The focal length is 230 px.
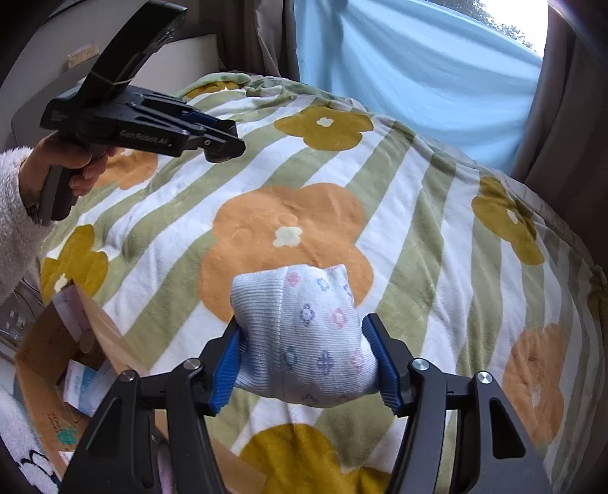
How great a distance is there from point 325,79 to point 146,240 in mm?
1043

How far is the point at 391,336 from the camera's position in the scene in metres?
0.24

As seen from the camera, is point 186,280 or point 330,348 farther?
point 186,280

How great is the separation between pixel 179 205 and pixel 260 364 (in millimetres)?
387

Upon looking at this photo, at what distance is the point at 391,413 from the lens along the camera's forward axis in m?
0.18

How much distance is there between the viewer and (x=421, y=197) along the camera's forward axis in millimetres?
417

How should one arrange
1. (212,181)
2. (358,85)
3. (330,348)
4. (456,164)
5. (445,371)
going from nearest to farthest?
(330,348) < (445,371) < (212,181) < (456,164) < (358,85)

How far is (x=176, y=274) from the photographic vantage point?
298mm

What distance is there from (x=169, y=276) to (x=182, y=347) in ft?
0.35

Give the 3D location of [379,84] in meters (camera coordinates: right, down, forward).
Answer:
(0.320, -0.748, 0.754)

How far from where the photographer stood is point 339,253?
1.068 ft

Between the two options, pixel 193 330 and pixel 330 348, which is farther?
pixel 193 330

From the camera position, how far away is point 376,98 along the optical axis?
0.81 metres

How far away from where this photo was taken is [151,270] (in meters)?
0.30

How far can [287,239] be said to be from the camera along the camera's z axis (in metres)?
0.34

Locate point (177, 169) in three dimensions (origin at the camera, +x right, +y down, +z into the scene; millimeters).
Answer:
(-285, -203, 441)

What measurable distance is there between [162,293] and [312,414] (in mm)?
250

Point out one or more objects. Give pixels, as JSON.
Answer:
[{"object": "open cardboard box", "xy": [57, 365]}]
